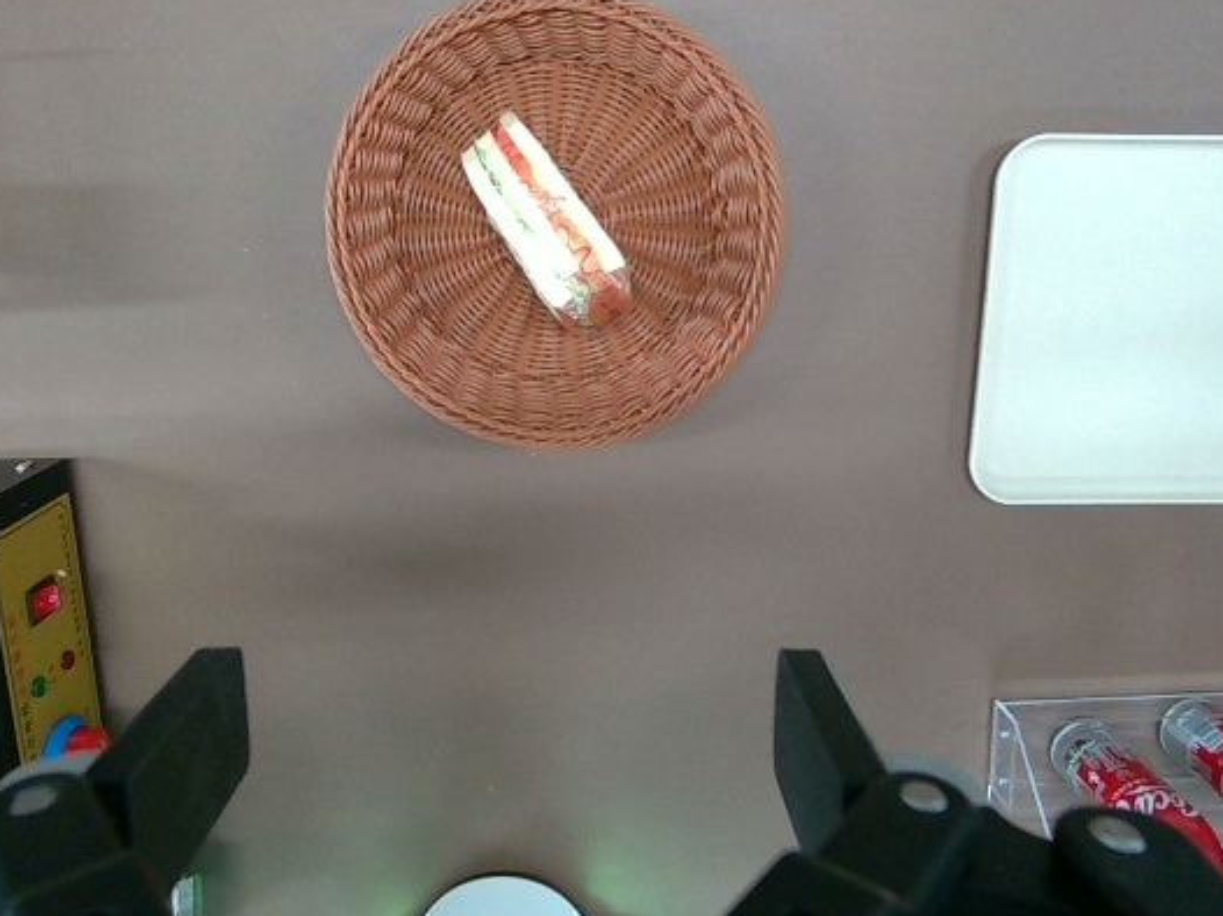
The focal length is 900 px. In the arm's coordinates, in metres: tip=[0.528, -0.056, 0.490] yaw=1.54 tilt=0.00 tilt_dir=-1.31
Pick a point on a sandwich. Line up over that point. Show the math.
Sandwich: at (545, 224)
Where the gripper would land: (566, 336)
Error right in the picture ≈ -0.010 m
Error up in the picture ≈ 0.078 m
Picture right, in the arm's axes = (cos(yaw), sin(yaw)) = (cos(1.54), sin(1.54)) = (0.031, 1.000)
Picture up, in the arm's axes = (-sin(yaw), cos(yaw)) = (-1.000, 0.031)
Move = error right × picture right + error up × picture up = -0.010 × (0.031, 1.000) + 0.078 × (-1.000, 0.031) = (-0.078, -0.008) m
Goal = tip + move = (0.528, -0.056) + (-0.078, -0.008) = (0.450, -0.064) m
Distance to move = √((-0.078)² + (-0.008)²) = 0.078 m
Lined up to begin with (within 0.02 m)? 0.078 ≥ 0.02, so no
